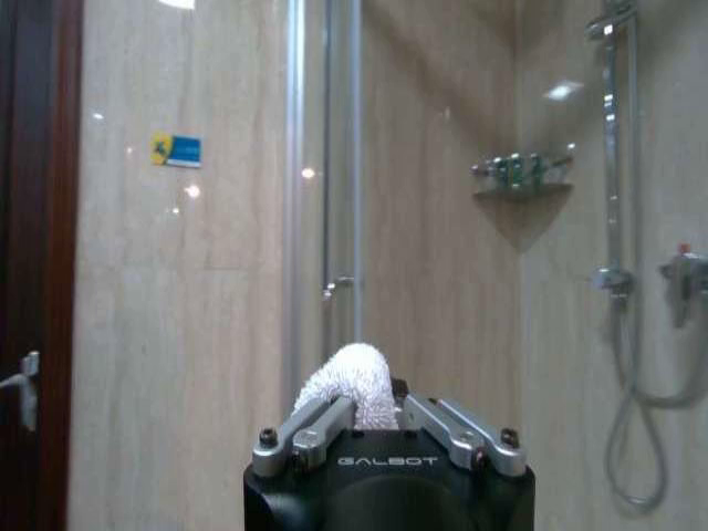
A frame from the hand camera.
**What's the distance to point 590,200 from the camera position?**
~110.3 centimeters

**How far is point 34,204 to point 335,290?**
~88.0 centimeters

**What's the depth of point 76,44 in this frame?**
~90.3 centimeters

**In this photo, does point 313,217 lie less than 63 centimeters from the point the shot was taken from? (yes/no)**
no

**What's the distance to point 498,47 from the camera position?**
~136.4 centimeters

